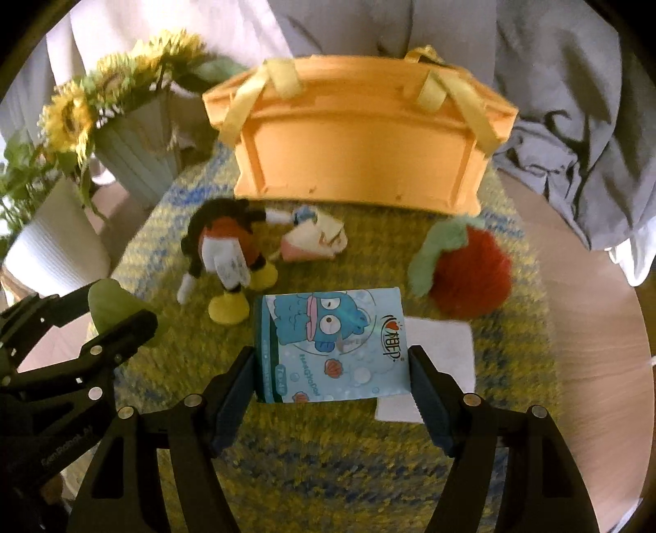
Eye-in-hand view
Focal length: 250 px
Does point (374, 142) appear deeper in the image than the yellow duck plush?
The camera can't see the yellow duck plush from here.
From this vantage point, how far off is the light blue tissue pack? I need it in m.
0.108 m, roughly.
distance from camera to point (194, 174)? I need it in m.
Roughly 0.333 m.
